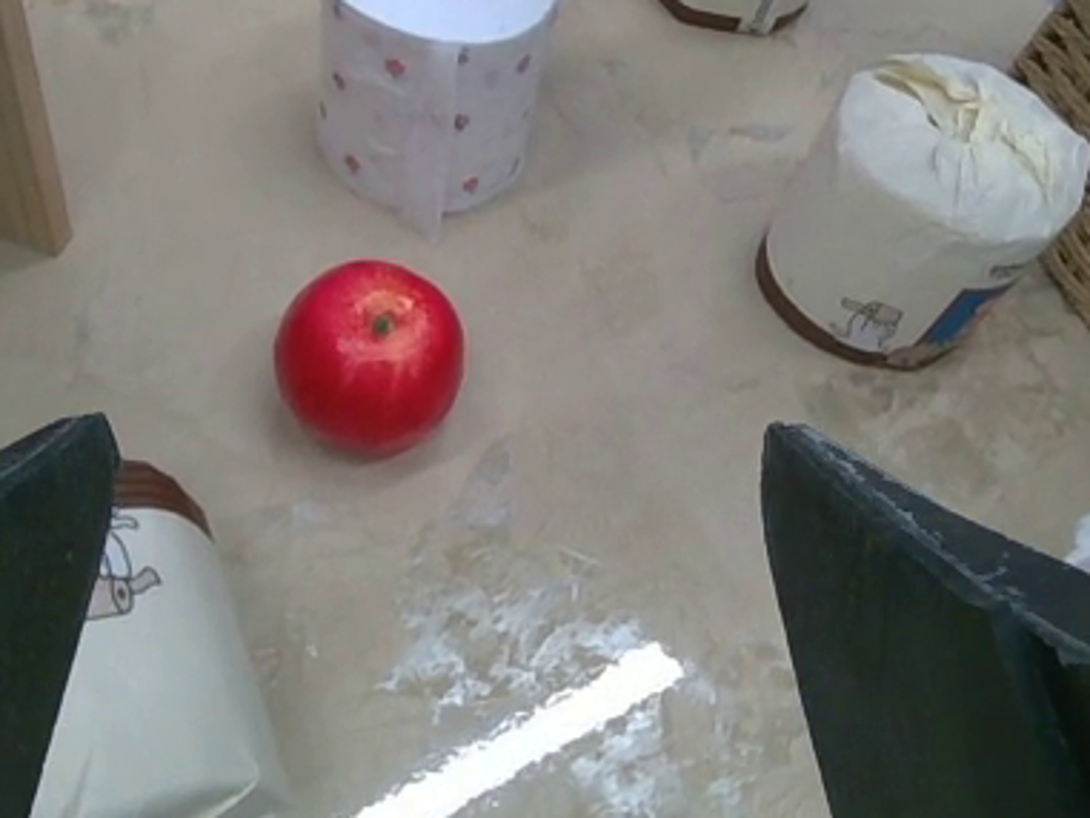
Q: Of the cream-wrapped paper towel roll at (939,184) and the red apple, which is smaller once you account for perspective?
A: the red apple
Q: To sit in the horizontal centre of the image, should the red apple move right or left?
A: right
Q: Relative to the red apple, is the cream-wrapped paper towel roll on the left or the right in the image?
A: right
Q: Starting at the cream-wrapped paper towel roll in the picture, would you move down or up to reach the red apple?
A: down
